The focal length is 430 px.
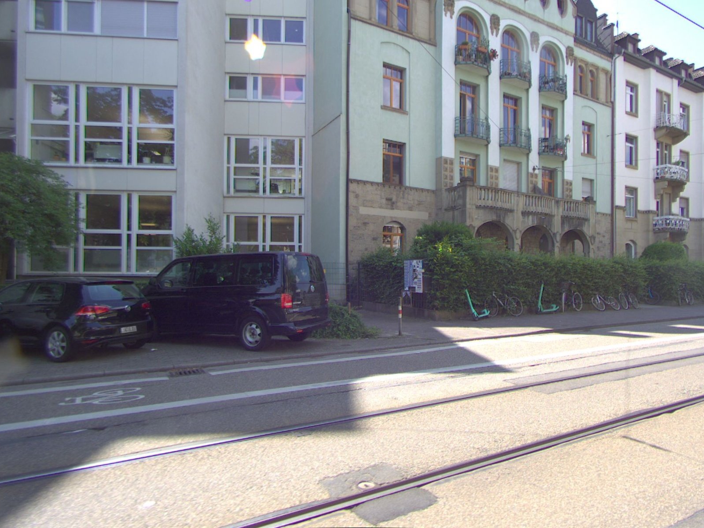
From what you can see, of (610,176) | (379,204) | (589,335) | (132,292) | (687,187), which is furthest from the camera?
(687,187)

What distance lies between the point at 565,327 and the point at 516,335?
2.64m

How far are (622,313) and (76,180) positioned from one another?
779 inches

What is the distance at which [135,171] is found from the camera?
1574 centimetres

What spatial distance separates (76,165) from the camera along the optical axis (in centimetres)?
1560

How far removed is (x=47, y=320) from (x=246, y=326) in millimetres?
3461

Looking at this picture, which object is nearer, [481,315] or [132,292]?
[132,292]

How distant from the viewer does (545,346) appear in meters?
8.95

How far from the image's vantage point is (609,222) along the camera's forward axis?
92.9 ft

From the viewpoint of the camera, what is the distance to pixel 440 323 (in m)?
12.1

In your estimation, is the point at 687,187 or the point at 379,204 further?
the point at 687,187

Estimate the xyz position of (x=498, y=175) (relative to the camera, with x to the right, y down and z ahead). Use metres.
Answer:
(7.84, -4.53, 22.95)

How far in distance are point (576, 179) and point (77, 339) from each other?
90.9ft

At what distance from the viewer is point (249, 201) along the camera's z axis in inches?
840

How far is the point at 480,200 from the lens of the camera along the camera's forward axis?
20.1 m

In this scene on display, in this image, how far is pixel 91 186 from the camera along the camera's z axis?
619 inches

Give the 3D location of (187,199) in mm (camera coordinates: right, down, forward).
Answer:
(-6173, -2303, 16455)

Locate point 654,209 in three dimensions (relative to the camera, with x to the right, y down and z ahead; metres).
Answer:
(22.25, -3.87, 31.30)

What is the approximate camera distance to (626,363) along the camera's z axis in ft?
22.4

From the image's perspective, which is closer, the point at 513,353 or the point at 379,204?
the point at 513,353

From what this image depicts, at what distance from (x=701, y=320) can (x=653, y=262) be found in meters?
8.92

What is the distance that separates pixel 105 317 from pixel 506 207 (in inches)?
706

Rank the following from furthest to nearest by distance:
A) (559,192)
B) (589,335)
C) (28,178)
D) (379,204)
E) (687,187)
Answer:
(687,187), (559,192), (379,204), (28,178), (589,335)
